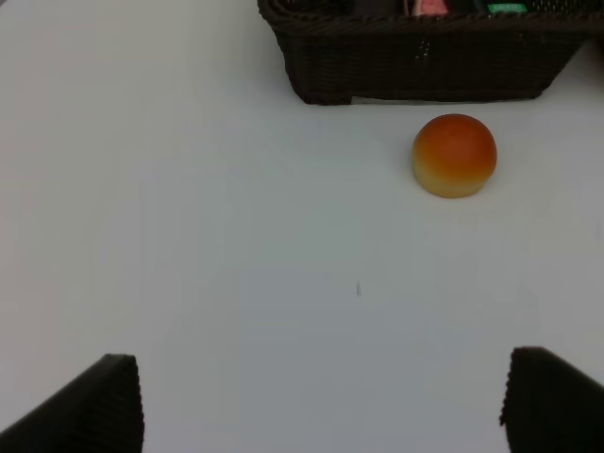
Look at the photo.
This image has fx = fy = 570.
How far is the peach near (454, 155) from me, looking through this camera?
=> ~44 cm.
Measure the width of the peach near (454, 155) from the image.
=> ~7 cm.
